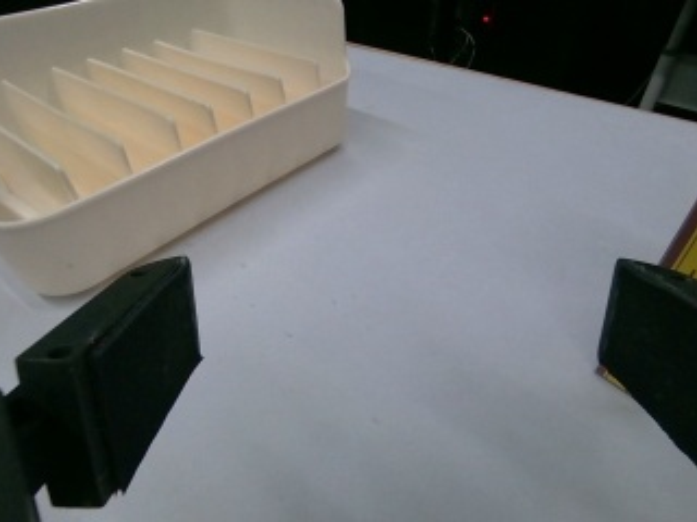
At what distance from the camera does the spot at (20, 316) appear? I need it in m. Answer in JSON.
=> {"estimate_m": 0.218}
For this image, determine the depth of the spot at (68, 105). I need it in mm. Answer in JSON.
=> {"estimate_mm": 289}
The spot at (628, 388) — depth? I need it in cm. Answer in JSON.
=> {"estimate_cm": 9.0}
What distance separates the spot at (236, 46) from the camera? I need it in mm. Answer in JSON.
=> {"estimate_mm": 320}
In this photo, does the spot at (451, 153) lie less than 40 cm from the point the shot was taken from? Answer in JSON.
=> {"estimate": true}
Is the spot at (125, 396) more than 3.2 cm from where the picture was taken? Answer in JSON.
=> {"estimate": true}
